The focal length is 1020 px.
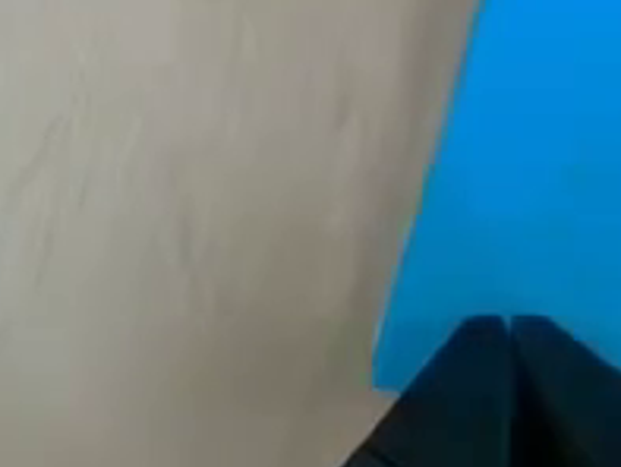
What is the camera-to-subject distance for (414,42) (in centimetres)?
10.4

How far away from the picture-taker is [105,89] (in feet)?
0.335

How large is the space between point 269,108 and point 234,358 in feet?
0.082

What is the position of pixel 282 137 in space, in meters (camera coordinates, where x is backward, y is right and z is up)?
(-0.103, -0.003, 0.010)

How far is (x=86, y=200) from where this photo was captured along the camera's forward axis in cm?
10.2

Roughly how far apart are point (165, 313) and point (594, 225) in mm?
45

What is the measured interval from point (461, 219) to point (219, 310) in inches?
1.03

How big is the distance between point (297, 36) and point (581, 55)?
3.0 cm

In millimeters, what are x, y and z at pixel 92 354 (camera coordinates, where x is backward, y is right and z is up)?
(-101, -21, -12)

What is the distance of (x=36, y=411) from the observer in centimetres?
10.1

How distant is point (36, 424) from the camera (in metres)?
0.101

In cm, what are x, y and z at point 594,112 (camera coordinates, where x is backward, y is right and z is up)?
(-10.6, 3.0, 1.3)

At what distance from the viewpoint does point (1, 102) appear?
0.333 ft

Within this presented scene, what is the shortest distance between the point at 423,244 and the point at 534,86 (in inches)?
0.80

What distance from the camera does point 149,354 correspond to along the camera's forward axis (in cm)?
10.2

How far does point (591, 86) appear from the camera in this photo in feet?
0.346

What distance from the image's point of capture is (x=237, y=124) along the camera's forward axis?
0.337 ft
